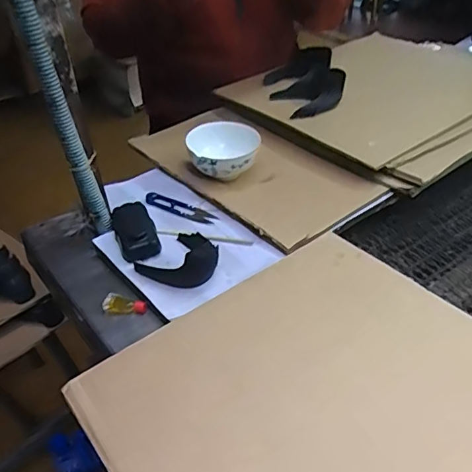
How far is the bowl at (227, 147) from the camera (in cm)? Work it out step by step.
Edges: (184, 142), (261, 142)
Physical size ≈ 11.9 cm
Size in pixels = 261 - 184 = 77 px
Focal length ≈ 490 px
Distance from the camera = focal length * physical size / size in pixels = 490 * 11.9 / 77 = 75.7 cm
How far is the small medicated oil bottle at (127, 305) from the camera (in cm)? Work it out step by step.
Edges: (103, 301), (145, 312)
Physical size ≈ 5.5 cm
Size in pixels = sqrt((145 - 103)^2 + (312 - 301)^2) = 43 px
Distance from the camera = focal length * physical size / size in pixels = 490 * 5.5 / 43 = 62.7 cm
